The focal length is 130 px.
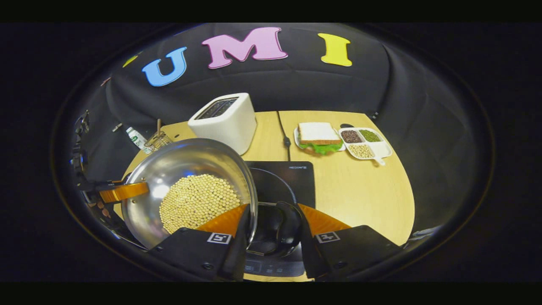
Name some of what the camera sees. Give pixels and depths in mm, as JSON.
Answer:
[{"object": "pot", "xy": [182, 163], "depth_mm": 206}, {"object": "sandwich plate", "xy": [319, 137], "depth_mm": 293}, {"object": "white toaster", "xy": [224, 118], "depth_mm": 235}, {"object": "divided grain tray", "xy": [364, 143], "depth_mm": 304}, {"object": "black induction cooktop", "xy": [292, 178], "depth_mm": 239}]

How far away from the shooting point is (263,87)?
1.638 feet

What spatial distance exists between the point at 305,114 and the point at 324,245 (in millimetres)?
465

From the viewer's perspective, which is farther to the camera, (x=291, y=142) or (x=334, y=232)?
(x=291, y=142)

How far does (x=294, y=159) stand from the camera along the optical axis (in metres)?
0.301

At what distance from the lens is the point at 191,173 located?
214 mm

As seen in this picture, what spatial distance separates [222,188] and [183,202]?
8.8cm

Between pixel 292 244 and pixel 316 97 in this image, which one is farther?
pixel 316 97

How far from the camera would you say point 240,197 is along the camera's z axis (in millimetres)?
181

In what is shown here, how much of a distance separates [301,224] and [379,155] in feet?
1.158

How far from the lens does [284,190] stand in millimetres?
221

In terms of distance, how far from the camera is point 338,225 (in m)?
0.081

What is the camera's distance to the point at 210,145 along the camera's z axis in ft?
0.588

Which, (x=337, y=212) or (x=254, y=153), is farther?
(x=254, y=153)

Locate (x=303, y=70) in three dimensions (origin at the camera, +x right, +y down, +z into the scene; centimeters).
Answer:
(14.7, -47.0, 40.6)

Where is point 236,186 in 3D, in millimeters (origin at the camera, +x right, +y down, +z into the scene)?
(-53, 41, 189)

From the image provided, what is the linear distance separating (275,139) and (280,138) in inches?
0.65

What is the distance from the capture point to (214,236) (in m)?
0.064
